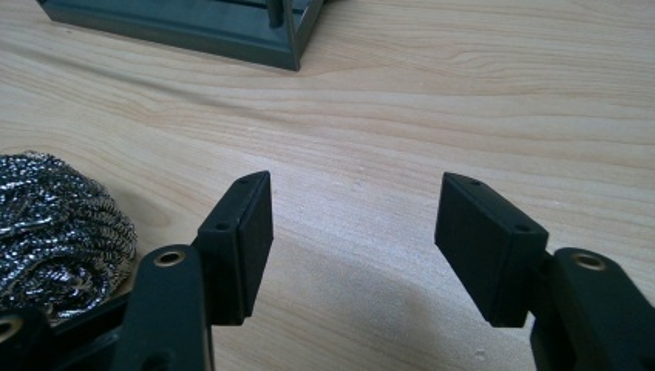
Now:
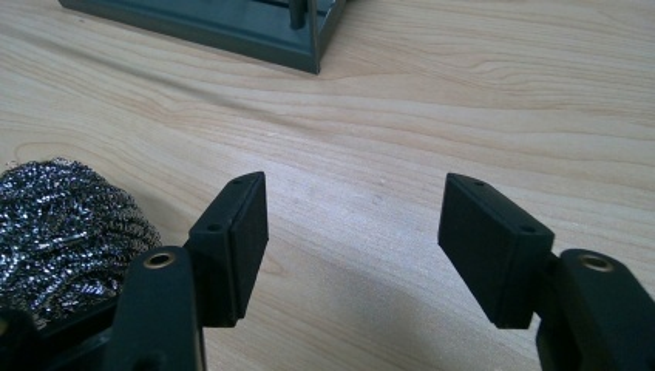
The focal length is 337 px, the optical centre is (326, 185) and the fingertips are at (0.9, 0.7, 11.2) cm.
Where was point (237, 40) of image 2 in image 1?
[218, 42]
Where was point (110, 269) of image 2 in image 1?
[76, 256]
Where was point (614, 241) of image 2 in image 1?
[595, 217]
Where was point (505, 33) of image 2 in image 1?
[482, 25]
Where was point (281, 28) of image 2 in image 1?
[261, 28]
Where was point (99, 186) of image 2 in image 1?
[69, 175]
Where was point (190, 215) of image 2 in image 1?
[168, 209]
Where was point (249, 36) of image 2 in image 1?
[229, 37]
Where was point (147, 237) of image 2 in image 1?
[119, 226]
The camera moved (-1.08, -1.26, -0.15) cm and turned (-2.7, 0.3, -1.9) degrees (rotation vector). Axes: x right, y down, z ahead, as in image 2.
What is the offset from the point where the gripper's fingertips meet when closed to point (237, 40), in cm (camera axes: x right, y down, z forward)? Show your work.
Same point in image 1: (218, 42)
Lens distortion: small
Corrected for the turn = (218, 42) rotated by (2.7, -0.3, 1.9) degrees = (219, 19)
Shift in y = 19 − 40 = -21 px
Pixels from centre = 19 − 185 = -166 px
Depth = (focal length × move down − pixels from centre × move ahead) / shift = (337 × (-1.26) − (-166) × (-0.15)) / (-21) = (-424.62 − 24.9) / (-21) = -449.52 / (-21) = 21.4 cm
Right of the camera = (x − centre x) × depth / focal length = (237 − 326) × 21.4 / 337 = -5.7 cm
Down from the camera = (y − centre y) × depth / focal length = (40 − 185) × 21.4 / 337 = -9.2 cm
From the fingertips = (right, down, depth) − fingertips = (-5.7, -9.2, 21.4) − (0.9, 0.7, 11.2) = (-6.6, -9.9, 10.2) cm
Would the fingertips close on that exact spot? no
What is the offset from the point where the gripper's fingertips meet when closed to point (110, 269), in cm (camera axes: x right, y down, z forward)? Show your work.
Same point in image 1: (76, 256)
Lens distortion: small
Corrected for the turn = (76, 256) rotated by (2.7, -0.3, 1.9) degrees = (73, 232)
Shift in x = 73 − 110 = -37 px
Pixels from centre = 73 − 326 = -253 px
Depth = (focal length × move right − pixels from centre × move ahead) / shift = (337 × (-1.08) − (-253) × (-0.15)) / (-37) = (-363.96 − 37.95) / (-37) = -401.91 / (-37) = 10.9 cm
Right of the camera = (x − centre x) × depth / focal length = (110 − 326) × 10.9 / 337 = -7.0 cm
Down from the camera = (y − centre y) × depth / focal length = (269 − 185) × 10.9 / 337 = 2.7 cm
From the fingertips = (right, down, depth) − fingertips = (-7.0, 2.7, 10.9) − (0.9, 0.7, 11.2) = (-7.9, 2.0, -0.3) cm
Would the fingertips close on that exact spot? no
